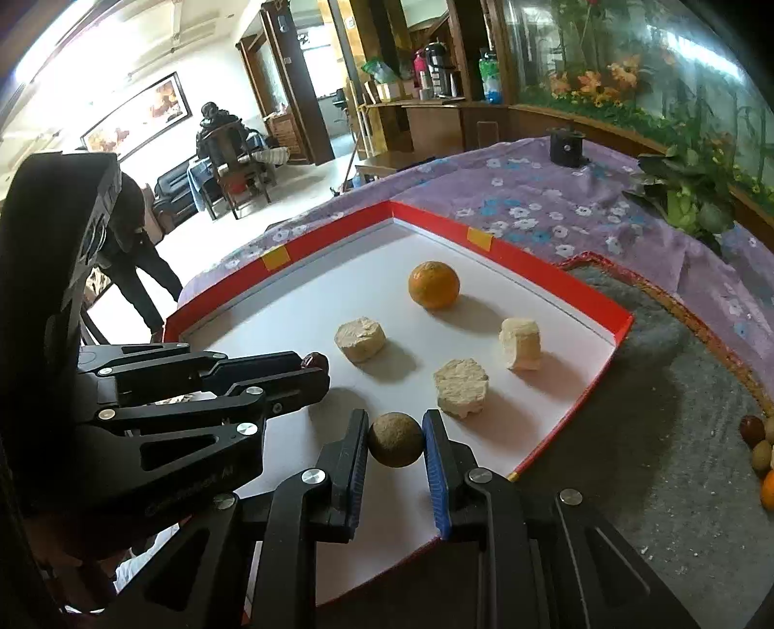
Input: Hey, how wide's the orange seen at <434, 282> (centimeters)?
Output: Roughly 3.3 centimeters.
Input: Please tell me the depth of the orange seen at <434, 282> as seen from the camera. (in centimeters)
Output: The camera is 18.4 centimeters from the orange seen at <434, 282>.
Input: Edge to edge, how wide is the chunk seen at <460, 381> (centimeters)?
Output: Around 2.4 centimeters, I'd say.
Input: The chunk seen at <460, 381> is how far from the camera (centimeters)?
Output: The camera is 13.7 centimeters from the chunk seen at <460, 381>.
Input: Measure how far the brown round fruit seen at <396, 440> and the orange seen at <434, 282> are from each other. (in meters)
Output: Around 0.111 meters, point to point.
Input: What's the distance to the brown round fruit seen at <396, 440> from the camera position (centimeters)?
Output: Approximately 10.5 centimeters.
